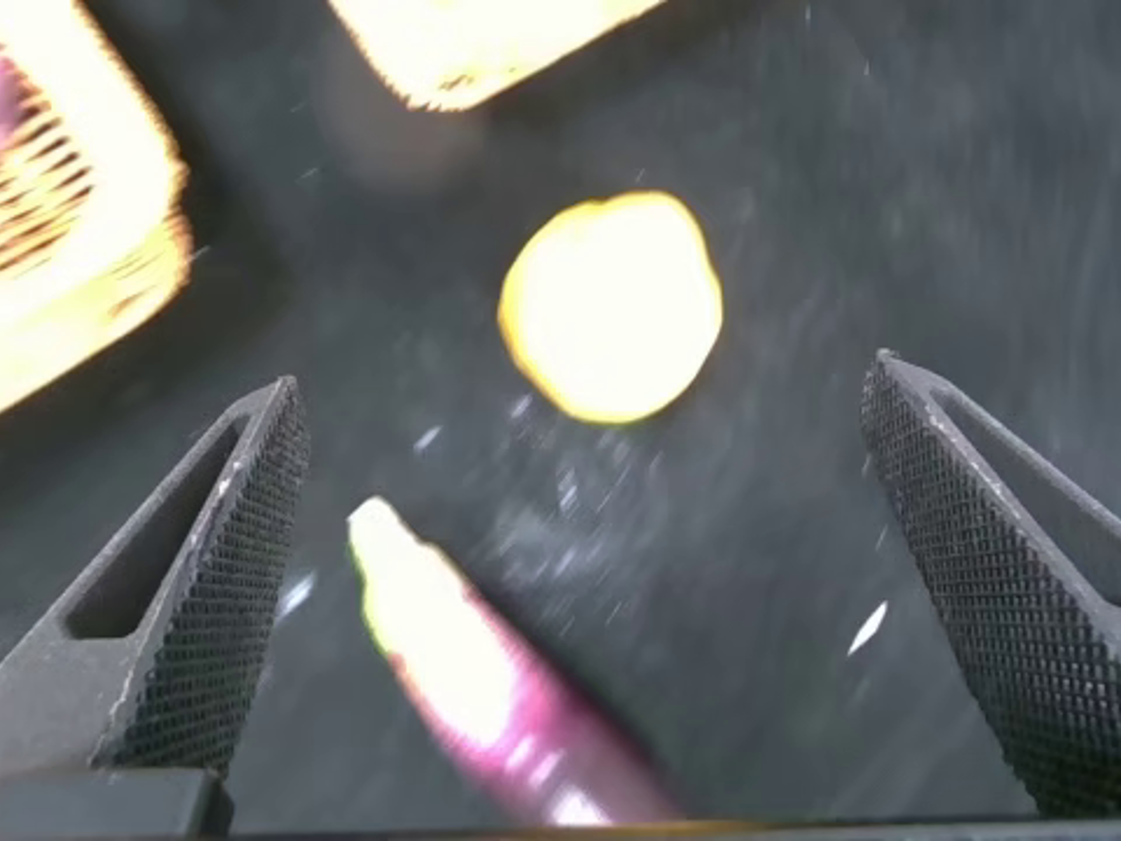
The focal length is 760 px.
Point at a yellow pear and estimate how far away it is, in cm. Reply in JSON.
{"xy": [613, 300], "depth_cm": 24.0}
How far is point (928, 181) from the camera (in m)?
0.359
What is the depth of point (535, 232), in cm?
28.8
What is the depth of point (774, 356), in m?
0.317
